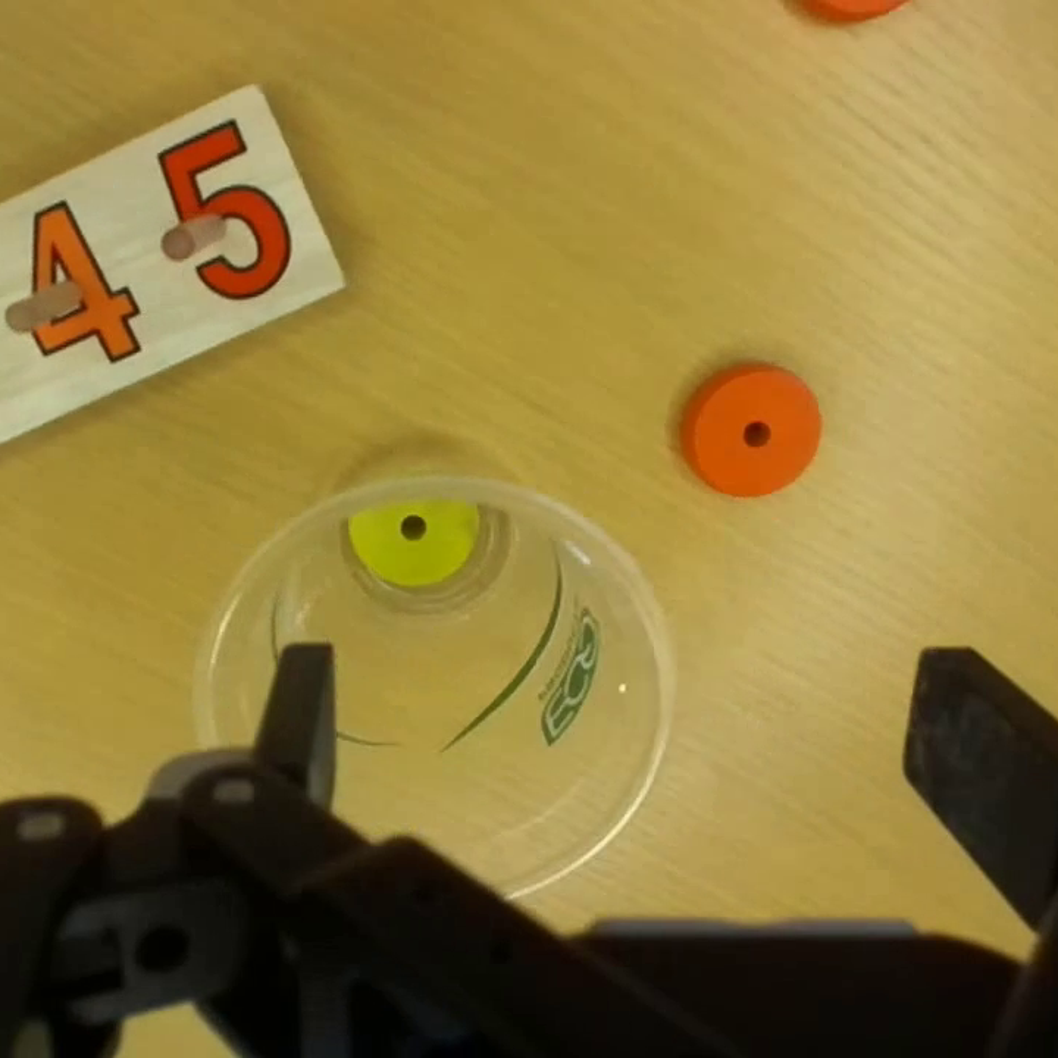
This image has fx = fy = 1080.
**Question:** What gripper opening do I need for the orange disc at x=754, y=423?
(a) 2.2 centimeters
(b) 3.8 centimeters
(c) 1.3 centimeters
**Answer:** (b)

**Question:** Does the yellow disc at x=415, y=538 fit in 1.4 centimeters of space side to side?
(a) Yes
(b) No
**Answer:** (b)

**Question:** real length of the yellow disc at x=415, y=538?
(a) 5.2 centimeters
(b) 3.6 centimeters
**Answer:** (b)

